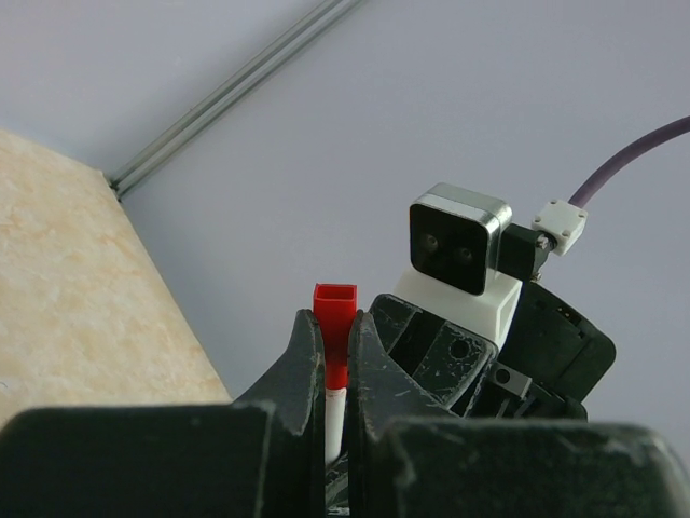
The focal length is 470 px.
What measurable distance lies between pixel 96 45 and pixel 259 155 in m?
0.271

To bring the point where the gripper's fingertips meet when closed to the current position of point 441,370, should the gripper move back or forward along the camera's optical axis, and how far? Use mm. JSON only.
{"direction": "forward", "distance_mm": 39}

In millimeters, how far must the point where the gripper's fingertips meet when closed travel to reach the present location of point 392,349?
60

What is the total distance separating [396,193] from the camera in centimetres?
70.1

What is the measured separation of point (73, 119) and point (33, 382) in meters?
0.427

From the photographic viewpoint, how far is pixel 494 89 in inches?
26.98

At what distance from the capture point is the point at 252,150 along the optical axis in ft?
2.511

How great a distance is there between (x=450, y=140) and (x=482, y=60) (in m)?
0.130

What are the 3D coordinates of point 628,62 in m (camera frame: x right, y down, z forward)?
(0.390, -0.272, 0.642)

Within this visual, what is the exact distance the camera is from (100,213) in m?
0.646

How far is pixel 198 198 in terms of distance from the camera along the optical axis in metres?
0.776

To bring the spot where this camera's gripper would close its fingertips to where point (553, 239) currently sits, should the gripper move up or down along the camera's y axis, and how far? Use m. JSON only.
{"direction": "up", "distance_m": 0.028}

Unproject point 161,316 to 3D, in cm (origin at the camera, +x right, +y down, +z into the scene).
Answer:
(-24.2, 7.6, 60.8)

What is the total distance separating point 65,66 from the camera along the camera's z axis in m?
0.579

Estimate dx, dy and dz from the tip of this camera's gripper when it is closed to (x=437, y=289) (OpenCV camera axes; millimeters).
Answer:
(46, -5, 76)

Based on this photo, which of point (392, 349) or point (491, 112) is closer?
point (392, 349)

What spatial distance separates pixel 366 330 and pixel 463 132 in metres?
0.627

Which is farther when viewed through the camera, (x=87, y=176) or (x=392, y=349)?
(x=87, y=176)

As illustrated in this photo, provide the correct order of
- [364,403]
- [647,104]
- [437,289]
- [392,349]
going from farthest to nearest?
[647,104], [437,289], [392,349], [364,403]

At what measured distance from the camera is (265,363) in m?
0.709

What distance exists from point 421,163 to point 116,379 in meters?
0.492

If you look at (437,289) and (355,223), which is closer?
(437,289)

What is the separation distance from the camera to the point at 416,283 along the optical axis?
0.232m

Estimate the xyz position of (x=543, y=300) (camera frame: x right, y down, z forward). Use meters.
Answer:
(0.112, 0.023, 0.262)

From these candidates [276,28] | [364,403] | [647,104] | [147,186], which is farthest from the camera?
[147,186]

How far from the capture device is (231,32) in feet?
2.279

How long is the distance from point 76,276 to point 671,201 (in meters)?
0.735
